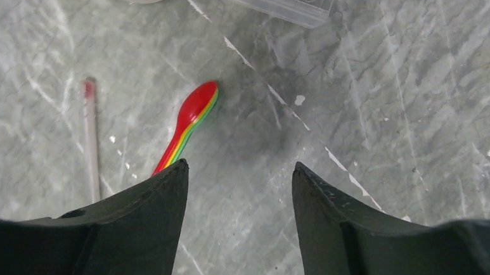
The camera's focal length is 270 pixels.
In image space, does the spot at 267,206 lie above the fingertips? no
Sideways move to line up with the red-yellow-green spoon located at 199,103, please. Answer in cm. left 2.7cm
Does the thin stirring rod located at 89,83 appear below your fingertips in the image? no
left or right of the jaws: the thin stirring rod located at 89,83 left
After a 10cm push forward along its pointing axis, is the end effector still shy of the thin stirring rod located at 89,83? no
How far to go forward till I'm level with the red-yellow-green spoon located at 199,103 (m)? 0.041m
